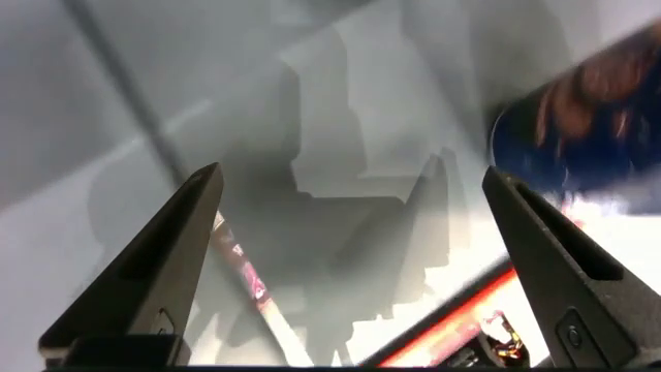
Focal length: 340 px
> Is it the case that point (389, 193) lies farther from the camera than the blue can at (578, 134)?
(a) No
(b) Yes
b
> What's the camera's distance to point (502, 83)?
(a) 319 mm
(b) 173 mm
b
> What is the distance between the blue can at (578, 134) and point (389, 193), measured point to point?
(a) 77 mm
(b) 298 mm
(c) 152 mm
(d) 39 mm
a
